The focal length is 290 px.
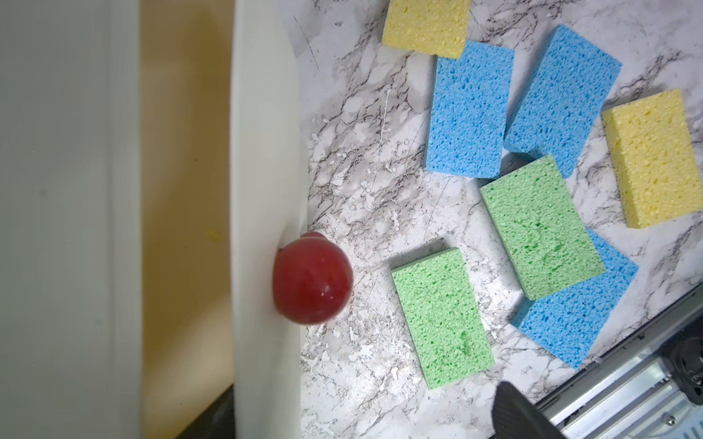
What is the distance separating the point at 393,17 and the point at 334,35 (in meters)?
0.06

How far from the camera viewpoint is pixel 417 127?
29.1 cm

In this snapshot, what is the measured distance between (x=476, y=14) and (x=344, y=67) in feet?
0.46

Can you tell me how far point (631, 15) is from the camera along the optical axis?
29.2cm

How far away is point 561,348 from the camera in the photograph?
28.1 cm

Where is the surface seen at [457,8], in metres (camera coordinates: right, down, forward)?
(0.098, -0.180, 0.268)

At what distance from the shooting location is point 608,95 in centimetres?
29.3

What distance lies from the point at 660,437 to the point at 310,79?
0.51 meters

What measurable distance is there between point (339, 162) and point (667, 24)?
36.6cm

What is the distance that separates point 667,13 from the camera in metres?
0.29

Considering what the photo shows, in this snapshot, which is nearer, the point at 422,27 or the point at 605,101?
the point at 422,27

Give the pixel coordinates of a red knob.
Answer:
(312, 282)

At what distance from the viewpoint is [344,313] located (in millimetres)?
292

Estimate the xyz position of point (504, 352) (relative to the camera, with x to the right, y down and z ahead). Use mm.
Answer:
(162, 131, 295)

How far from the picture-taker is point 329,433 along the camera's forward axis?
294 millimetres

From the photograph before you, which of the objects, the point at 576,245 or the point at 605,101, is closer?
the point at 576,245

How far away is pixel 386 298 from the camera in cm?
29.2
